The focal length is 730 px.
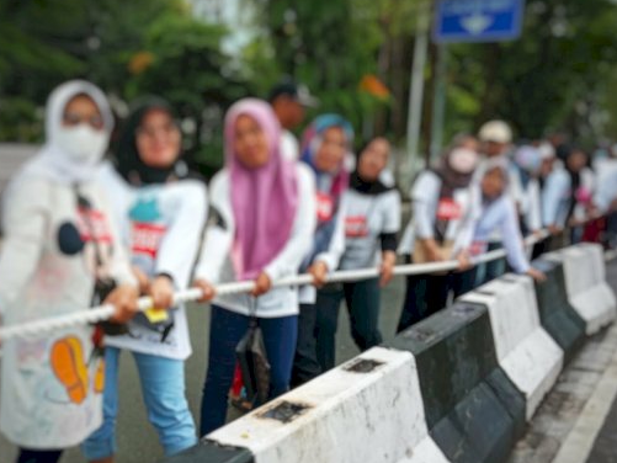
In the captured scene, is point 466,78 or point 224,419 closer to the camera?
point 224,419

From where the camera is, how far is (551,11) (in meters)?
25.8

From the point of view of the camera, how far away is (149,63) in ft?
55.4

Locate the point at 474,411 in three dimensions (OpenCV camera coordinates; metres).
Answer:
(0.75, 0.81, 3.29)

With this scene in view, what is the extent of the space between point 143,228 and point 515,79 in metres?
28.3

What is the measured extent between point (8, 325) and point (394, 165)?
2067 cm

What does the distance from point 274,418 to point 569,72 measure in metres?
27.9

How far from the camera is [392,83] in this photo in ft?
82.4

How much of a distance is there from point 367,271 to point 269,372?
1.08 meters

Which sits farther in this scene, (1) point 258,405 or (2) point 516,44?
(2) point 516,44

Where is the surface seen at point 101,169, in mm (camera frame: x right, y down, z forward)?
(-685, -206, 2430)

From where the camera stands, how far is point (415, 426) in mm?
2781

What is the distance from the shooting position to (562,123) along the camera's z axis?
37.5 m

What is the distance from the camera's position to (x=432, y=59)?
24114 millimetres

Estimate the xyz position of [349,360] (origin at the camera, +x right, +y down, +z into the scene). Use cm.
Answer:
(16, 52, 297)

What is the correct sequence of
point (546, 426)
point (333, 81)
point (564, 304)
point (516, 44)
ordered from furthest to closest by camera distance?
point (516, 44)
point (333, 81)
point (564, 304)
point (546, 426)

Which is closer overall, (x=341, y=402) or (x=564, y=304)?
(x=341, y=402)

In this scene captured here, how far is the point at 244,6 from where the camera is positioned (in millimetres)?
14217

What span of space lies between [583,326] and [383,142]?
8.15 ft

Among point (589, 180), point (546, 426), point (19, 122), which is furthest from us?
point (19, 122)

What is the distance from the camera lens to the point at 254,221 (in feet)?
9.84

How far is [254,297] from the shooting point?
10.0 ft

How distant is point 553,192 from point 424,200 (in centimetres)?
508
